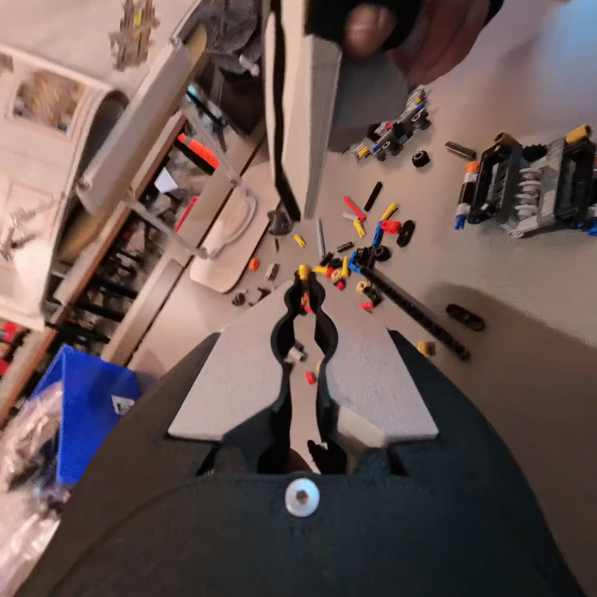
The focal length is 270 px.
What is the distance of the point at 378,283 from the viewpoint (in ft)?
0.69

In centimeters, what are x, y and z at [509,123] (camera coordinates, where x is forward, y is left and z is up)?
(20.3, -15.6, 12.9)

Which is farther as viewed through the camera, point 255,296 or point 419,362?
point 255,296

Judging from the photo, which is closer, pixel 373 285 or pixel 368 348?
pixel 368 348

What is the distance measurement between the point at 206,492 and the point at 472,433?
0.192 ft

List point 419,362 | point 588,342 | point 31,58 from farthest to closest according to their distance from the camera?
point 31,58, point 588,342, point 419,362

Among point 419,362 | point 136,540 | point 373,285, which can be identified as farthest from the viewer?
point 373,285

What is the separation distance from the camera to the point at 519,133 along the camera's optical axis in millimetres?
194

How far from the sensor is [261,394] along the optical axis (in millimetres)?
72

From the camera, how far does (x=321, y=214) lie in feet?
1.01

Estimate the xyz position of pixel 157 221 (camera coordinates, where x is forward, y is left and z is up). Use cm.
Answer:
(35.0, 17.5, 9.6)

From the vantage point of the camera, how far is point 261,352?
3.39 inches

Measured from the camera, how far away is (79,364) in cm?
38.4

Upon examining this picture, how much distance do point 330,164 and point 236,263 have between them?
175mm

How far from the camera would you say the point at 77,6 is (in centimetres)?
32.6

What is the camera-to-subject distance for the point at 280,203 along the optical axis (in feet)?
1.25

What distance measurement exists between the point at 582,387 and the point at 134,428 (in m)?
0.18

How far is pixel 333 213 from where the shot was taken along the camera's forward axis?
296mm

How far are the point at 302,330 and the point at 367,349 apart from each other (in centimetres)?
16.8

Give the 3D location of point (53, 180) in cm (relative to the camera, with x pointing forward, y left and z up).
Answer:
(26.3, 22.7, 10.9)

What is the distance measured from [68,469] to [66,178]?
25.3 centimetres

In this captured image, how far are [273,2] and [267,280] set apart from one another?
0.22m

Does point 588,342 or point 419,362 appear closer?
point 419,362
